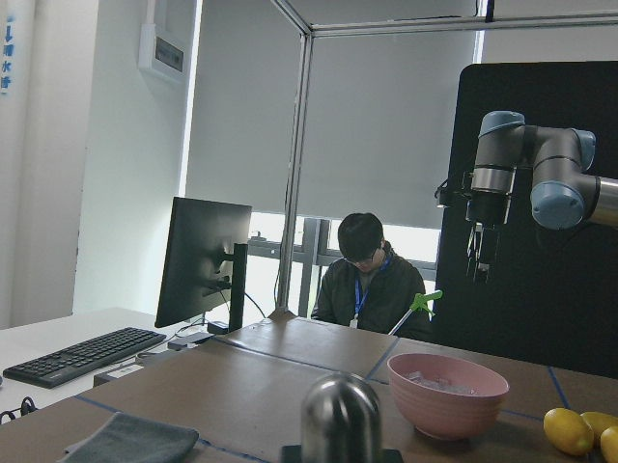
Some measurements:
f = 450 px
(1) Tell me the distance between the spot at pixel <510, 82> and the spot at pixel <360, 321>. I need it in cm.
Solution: 136
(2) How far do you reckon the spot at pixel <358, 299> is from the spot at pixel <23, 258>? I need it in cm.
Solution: 173
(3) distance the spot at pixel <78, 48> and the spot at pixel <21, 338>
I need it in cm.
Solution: 154
